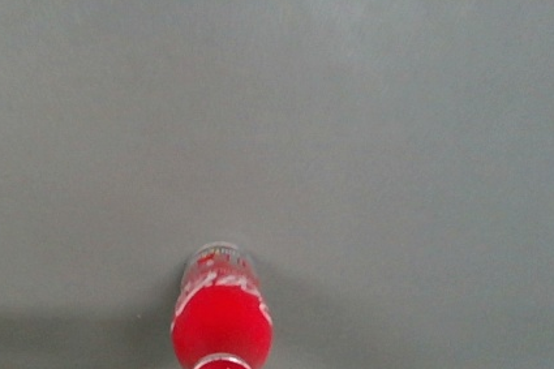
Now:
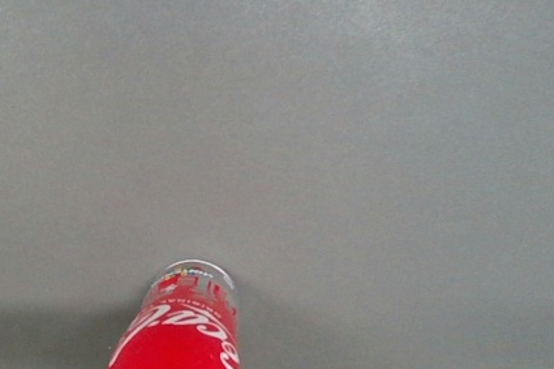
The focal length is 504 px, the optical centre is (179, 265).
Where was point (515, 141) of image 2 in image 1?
[467, 148]
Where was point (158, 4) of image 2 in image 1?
[180, 38]
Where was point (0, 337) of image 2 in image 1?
[46, 308]
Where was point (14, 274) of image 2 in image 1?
[59, 256]
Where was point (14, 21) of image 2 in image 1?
[64, 51]
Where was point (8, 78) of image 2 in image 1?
[58, 96]
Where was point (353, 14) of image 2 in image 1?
[336, 47]
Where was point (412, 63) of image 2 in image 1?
[384, 85]
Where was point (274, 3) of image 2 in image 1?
[273, 37]
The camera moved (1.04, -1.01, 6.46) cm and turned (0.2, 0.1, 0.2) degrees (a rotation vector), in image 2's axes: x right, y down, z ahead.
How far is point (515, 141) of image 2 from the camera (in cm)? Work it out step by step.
Same point in image 1: (467, 148)
Lens distortion: small
With the camera's turn undone = (467, 148) rotated by (-0.2, -0.1, -0.2) degrees = (465, 149)
Parallax in x = 465 - 515 = -50 px
Pixels from centre = 465 - 179 = 286 px
Depth = (focal length · move right - pixels from centre · move ahead) / parallax = (504 · 1.04 - 286 · 6.46) / (-50) = (524.16 - 1847.56) / (-50) = -1323.4 / (-50) = 26.5 cm
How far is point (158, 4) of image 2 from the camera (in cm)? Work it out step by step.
Same point in image 1: (180, 38)
Lens distortion: small
With the camera's turn undone = (180, 38) rotated by (-0.2, -0.1, -0.2) degrees = (178, 40)
Parallax in y = 40 - 4 = 36 px
Pixels from centre = 40 - 265 = -225 px
Depth = (focal length · move down - pixels from centre · move ahead) / parallax = (504 · (-1.01) - (-225) · 6.46) / 36 = (-509.04 - (-1453.5)) / 36 = 944.46 / 36 = 26.2 cm
